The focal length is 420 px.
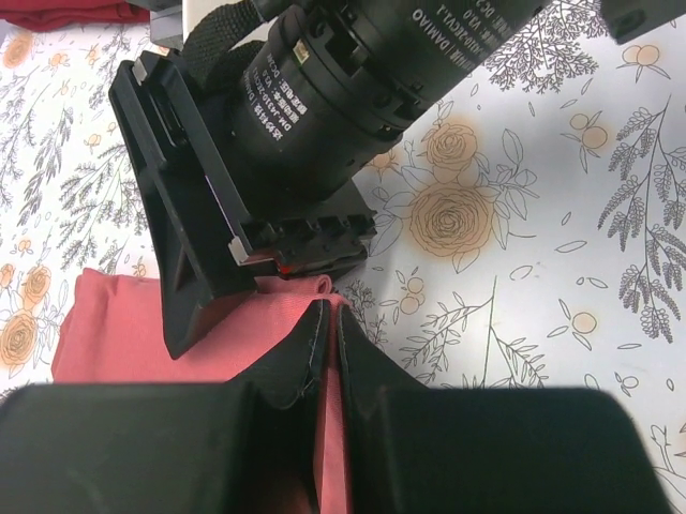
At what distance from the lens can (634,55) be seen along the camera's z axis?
0.663ft

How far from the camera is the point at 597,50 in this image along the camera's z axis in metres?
0.209

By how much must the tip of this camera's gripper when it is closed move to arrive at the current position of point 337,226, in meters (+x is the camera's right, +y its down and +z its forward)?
(0.002, -0.032, 0.021)

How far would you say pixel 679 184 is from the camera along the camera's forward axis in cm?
18.2

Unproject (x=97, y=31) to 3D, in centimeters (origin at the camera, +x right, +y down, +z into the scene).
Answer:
(-20.9, -20.2, 36.6)

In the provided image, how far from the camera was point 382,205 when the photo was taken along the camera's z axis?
9.00 inches

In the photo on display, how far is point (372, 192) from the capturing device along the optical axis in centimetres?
23.3

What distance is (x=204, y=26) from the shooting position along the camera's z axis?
0.472 ft

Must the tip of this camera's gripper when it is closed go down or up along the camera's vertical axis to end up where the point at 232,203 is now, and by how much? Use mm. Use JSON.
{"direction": "up", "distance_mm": 37}

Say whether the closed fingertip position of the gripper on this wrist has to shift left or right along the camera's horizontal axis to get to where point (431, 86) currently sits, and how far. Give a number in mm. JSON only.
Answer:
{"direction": "right", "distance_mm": 31}

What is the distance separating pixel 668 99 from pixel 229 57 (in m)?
0.196

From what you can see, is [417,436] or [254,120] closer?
[417,436]

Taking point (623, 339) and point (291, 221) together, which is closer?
point (291, 221)

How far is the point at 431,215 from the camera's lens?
21.8cm

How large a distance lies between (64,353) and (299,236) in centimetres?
18.7

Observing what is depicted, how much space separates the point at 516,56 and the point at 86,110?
32.5 cm

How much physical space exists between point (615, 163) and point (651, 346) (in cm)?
8.3

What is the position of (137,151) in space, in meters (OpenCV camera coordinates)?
(-0.078, -0.044, 0.166)

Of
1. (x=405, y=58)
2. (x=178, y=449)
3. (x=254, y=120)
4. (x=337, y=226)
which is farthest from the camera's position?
(x=337, y=226)

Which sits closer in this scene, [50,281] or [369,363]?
[369,363]

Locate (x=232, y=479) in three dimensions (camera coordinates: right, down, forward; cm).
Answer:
(-0.7, 1.5, 2.9)

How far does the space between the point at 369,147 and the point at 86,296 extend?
201 mm

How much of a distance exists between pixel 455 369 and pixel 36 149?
14.83 inches

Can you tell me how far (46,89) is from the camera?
0.370 m

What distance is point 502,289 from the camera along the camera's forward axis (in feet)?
0.645

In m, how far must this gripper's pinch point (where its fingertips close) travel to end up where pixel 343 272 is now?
0.067

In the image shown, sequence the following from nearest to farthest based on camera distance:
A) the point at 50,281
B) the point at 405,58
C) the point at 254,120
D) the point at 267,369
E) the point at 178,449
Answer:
the point at 178,449 → the point at 267,369 → the point at 405,58 → the point at 254,120 → the point at 50,281
